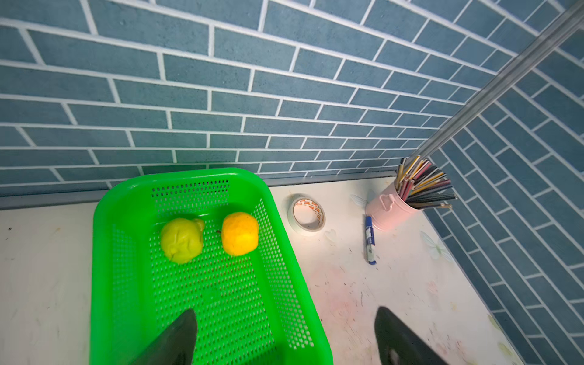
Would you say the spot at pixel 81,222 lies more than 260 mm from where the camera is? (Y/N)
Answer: Y
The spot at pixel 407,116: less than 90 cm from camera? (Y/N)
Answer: Y
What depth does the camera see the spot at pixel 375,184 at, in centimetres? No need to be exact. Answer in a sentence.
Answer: From where the picture was taken, the spot at pixel 375,184 is about 68 cm away.
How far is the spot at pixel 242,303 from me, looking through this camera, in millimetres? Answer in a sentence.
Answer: From where the picture was taken, the spot at pixel 242,303 is about 373 mm away.
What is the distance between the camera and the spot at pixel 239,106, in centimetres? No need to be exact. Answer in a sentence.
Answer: The depth of the spot at pixel 239,106 is 36 cm.
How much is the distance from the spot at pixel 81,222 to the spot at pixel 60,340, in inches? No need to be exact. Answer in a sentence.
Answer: The vector from the spot at pixel 81,222 to the spot at pixel 60,340 has a length of 7 in.
